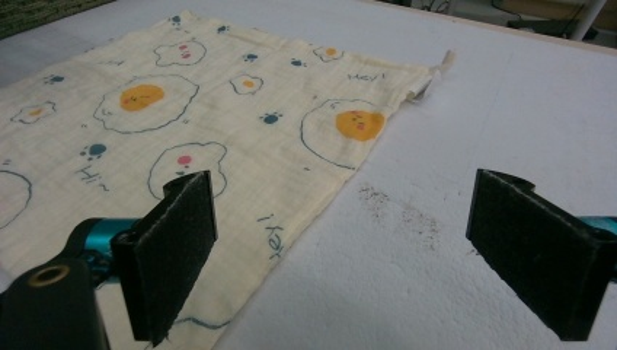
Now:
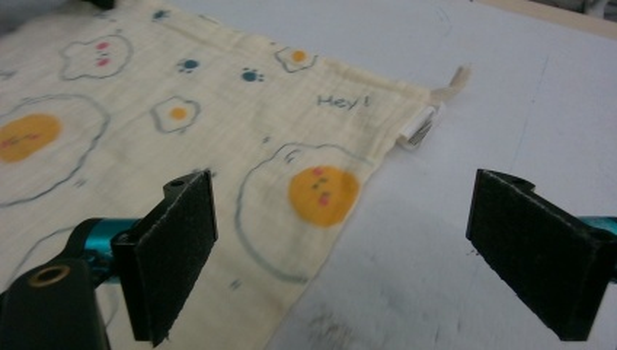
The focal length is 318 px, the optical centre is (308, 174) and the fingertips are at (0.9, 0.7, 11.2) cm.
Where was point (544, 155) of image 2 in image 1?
[512, 108]
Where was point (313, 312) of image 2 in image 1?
[360, 186]
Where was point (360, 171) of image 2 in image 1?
[384, 111]
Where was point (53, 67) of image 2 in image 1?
[150, 59]
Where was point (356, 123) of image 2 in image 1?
[377, 88]
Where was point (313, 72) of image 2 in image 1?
[342, 61]
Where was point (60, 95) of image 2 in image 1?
[159, 74]
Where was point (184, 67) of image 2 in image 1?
[247, 58]
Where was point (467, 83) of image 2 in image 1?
[454, 62]
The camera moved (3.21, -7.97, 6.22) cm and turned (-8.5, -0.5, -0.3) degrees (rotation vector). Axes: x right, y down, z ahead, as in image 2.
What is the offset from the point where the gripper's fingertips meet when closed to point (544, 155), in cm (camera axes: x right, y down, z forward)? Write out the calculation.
Match in image 1: (512, 108)
Lens distortion: small
With the camera's turn undone = (512, 108) rotated by (8.5, 0.5, 0.3) degrees = (525, 57)
Disparity in y = 57 − 155 = -98 px
Pixels from centre = 57 − 174 = -117 px
Depth = (focal length × move down − pixels from centre × move ahead) ÷ disparity = (318 × (-7.97) − (-117) × 6.22) ÷ (-98) = (-2534.46 − (-727.74)) ÷ (-98) = -1806.72 ÷ (-98) = 18.4 cm
Right of the camera ≈ 13.9 cm
Down from the camera ≈ -1.1 cm
Offset = (right, down, depth) − fingertips = (13.9, -1.1, 18.4) − (0.9, 0.7, 11.2) = (13.0, -1.8, 7.2) cm
Between the fingers? no
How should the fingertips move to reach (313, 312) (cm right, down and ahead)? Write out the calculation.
Match in image 1: (360, 186)
Lens distortion: small
With the camera's turn undone = (360, 186) rotated by (8.5, 0.5, 0.3) degrees = (363, 139)
Disparity in y = 139 − 312 = -173 px
Pixels from centre = 139 − 174 = -35 px
Depth = (focal length × move down − pixels from centre × move ahead) ÷ disparity = (318 × (-7.97) − (-35) × 6.22) ÷ (-173) = (-2534.46 − (-217.7)) ÷ (-173) = -2316.76 ÷ (-173) = 13.4 cm
Right of the camera = (x − centre x) × depth ÷ focal length = (313 − 308) × 13.4 ÷ 318 = 0.2 cm
Down from the camera = (y − centre y) × depth ÷ focal length = (312 − 174) × 13.4 ÷ 318 = 5.8 cm
Offset = (right, down, depth) − fingertips = (0.2, 5.8, 13.4) − (0.9, 0.7, 11.2) = (-0.7, 5.1, 2.2) cm
Between the fingers? no
